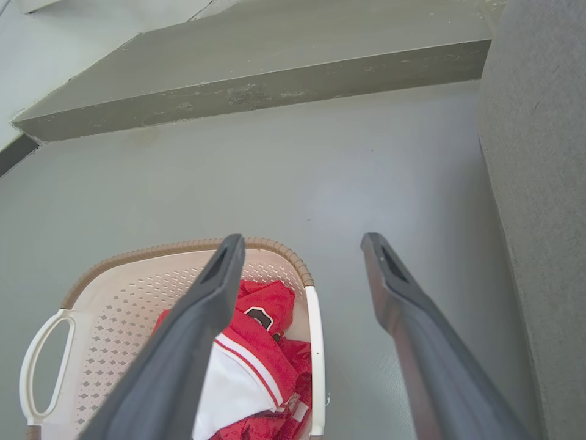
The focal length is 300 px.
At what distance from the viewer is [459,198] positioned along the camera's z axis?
427 millimetres

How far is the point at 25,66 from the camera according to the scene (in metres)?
0.63

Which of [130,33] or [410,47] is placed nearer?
[410,47]

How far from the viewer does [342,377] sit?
0.35 meters

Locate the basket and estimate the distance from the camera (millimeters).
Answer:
(121,287), 369 millimeters

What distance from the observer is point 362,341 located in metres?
0.37

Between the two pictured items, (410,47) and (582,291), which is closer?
(582,291)

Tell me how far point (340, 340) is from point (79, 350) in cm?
30.1

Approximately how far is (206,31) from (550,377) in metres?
0.83

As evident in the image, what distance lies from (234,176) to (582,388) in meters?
0.50

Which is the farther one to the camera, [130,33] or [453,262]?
[130,33]

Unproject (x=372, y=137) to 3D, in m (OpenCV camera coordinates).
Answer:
(0.139, -0.143, 0.515)

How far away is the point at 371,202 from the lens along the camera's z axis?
45.8cm

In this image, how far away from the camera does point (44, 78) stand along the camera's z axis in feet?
2.19

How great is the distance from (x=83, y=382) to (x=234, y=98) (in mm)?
519

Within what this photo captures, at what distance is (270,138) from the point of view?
571 millimetres

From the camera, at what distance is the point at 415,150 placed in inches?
19.01

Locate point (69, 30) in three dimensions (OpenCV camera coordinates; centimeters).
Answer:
(-49.9, -42.3, 64.1)
